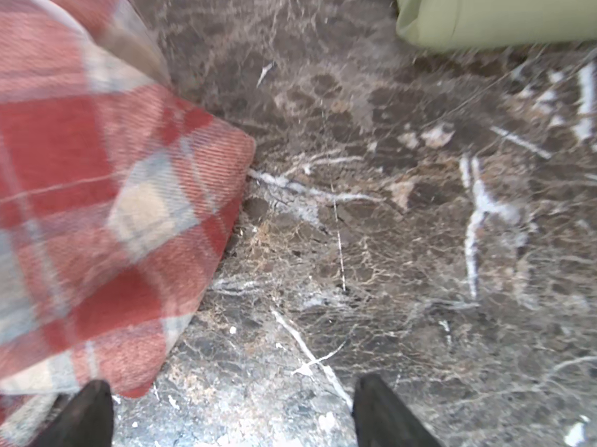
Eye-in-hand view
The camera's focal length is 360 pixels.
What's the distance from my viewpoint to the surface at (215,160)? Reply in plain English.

I'd estimate 17.6 centimetres.

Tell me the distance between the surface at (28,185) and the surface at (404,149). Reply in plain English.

The distance is about 19.2 centimetres.

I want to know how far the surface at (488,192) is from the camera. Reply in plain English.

21.3 centimetres or so.

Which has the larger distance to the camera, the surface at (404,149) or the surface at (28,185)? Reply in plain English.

The surface at (404,149) is farther.

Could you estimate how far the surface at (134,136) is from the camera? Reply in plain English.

14.9 centimetres or so.

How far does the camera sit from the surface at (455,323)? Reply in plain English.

It's 21.0 centimetres away.

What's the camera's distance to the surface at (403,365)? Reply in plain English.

Its depth is about 21.1 centimetres.

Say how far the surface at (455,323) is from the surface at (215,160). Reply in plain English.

I get 14.8 centimetres.

